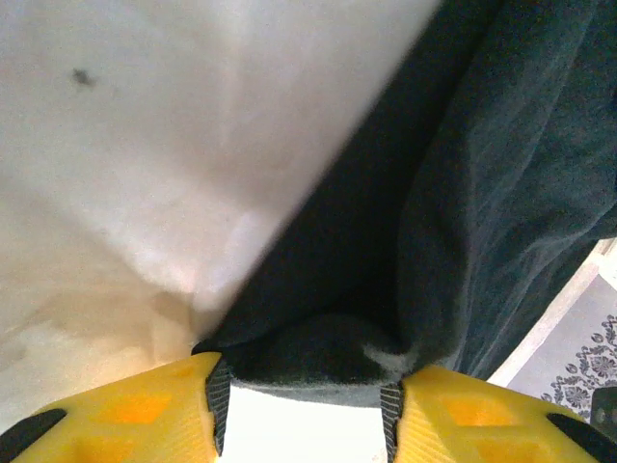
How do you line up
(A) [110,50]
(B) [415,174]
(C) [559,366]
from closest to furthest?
(A) [110,50]
(B) [415,174]
(C) [559,366]

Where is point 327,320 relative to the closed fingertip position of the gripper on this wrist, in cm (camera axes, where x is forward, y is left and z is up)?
(0.3, -0.6, 1.2)

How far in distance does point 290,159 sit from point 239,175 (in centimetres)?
1.2

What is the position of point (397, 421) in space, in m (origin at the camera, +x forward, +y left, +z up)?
(0.080, -0.020, -0.039)

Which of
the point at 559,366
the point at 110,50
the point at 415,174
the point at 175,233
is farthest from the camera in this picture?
the point at 559,366

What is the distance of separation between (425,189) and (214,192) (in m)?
0.051

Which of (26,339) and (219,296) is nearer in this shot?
(26,339)

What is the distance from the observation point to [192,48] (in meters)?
0.056

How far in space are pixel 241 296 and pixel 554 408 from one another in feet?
0.214

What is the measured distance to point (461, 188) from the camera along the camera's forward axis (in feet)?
0.292

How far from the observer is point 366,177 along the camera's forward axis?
0.092m

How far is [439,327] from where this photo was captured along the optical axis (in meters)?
0.086

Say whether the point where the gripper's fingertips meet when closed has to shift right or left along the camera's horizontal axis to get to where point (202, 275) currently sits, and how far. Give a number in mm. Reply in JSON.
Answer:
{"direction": "left", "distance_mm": 22}

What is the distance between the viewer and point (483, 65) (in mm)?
89

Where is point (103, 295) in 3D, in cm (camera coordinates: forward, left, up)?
(6.9, 3.6, -1.1)

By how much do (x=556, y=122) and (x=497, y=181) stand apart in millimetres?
35

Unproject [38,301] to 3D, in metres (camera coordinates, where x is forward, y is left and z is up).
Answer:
(0.062, 0.043, -0.011)

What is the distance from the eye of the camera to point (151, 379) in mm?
75

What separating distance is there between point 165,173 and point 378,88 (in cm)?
4.8

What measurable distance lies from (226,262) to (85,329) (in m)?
0.029

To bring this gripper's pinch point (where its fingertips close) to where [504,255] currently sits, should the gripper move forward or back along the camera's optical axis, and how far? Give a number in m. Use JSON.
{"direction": "forward", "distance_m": 0.066}

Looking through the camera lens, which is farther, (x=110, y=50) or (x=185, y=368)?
(x=185, y=368)

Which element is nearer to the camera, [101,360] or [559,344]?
[101,360]

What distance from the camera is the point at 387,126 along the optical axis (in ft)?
0.287

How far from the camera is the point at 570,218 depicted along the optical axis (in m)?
0.159

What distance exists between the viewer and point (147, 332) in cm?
8.0

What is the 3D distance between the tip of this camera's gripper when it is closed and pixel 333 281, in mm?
25
